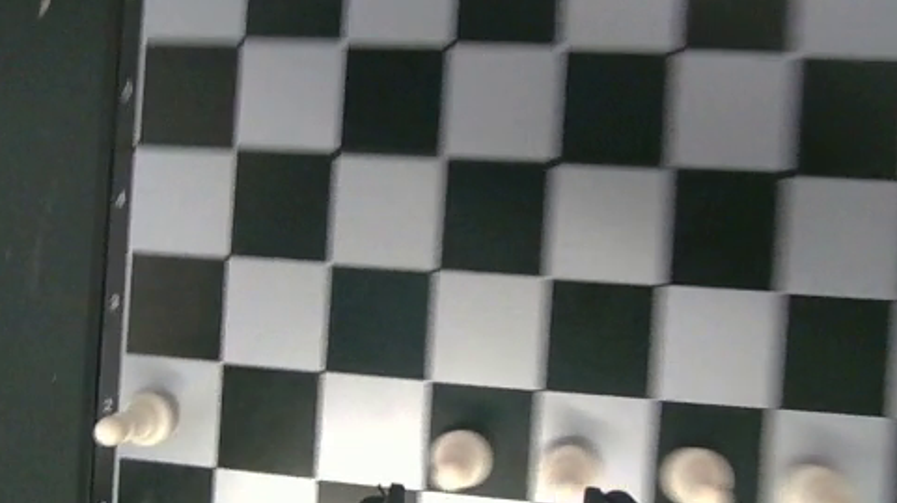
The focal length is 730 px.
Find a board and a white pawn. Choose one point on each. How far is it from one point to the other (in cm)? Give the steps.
Board: pixel (530, 174), depth ≈ 20.4 cm
White pawn: pixel (696, 475), depth ≈ 19.2 cm
Gap in the image plane ≈ 9.2 cm
Depth gap = 20.4 − 19.2 = 1.2 cm
Straight-line distance = √(gap in the image plane² + depth gap²) = √(9.2² + 1.2²) = 9.3 cm
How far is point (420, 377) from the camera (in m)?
0.21
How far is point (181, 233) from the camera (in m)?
0.22
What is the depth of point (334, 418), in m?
0.21
